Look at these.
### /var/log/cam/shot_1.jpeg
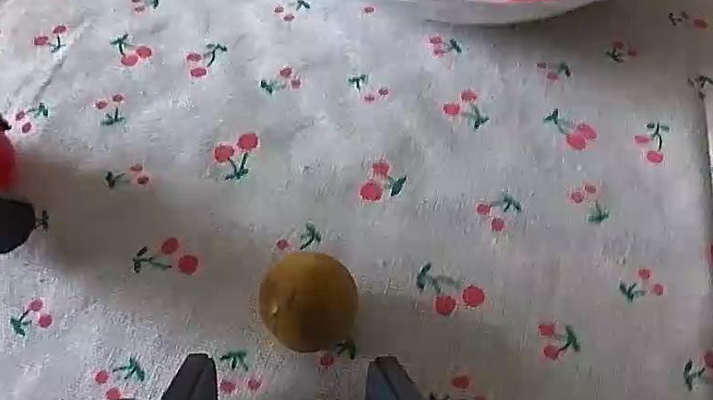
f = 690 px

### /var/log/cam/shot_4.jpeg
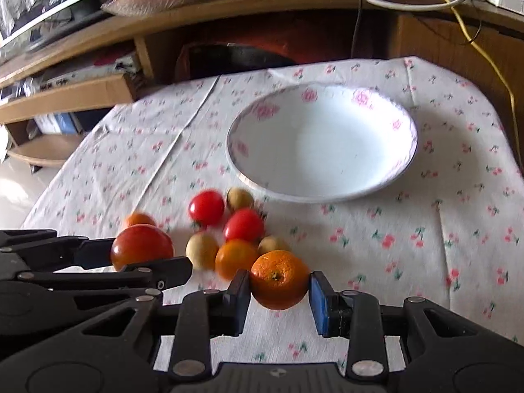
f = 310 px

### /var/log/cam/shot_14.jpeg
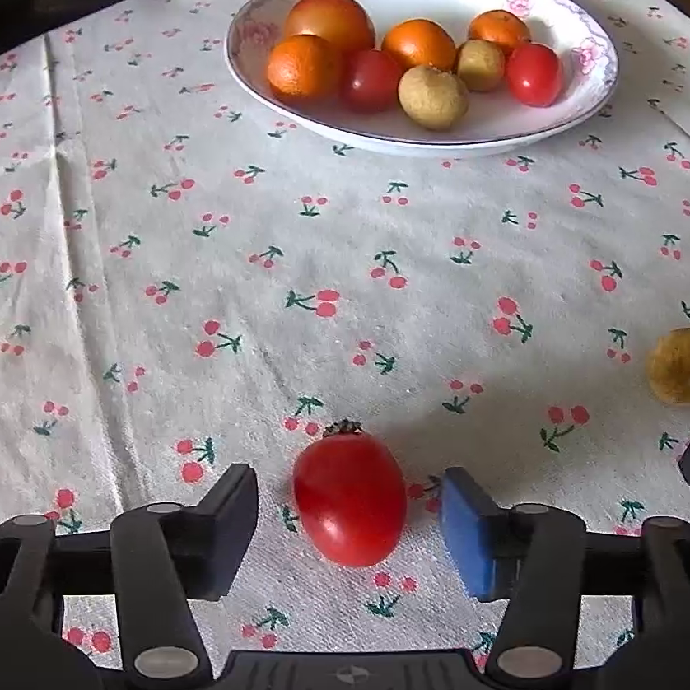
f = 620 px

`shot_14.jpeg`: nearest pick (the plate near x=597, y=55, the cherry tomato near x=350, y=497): The cherry tomato.
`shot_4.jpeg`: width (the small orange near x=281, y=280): 2.8 centimetres.
